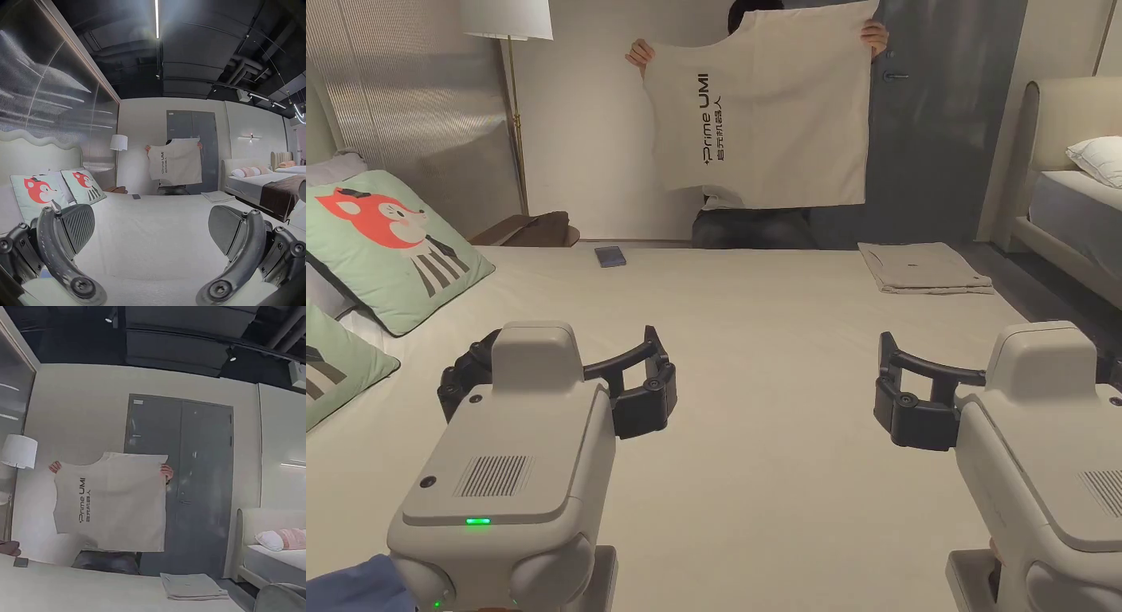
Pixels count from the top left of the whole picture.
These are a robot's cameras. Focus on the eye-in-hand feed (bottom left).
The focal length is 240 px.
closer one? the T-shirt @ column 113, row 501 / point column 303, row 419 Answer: Pretty sure it's the T-shirt @ column 113, row 501.
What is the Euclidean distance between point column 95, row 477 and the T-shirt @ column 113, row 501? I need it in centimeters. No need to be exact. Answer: Estimated: 18cm.
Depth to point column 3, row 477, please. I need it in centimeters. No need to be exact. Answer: It's 240cm away.
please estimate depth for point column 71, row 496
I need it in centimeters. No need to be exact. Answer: Maybe 133cm.
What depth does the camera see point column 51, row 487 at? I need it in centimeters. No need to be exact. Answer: I'd estimate 280cm.
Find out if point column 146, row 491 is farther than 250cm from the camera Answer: No.
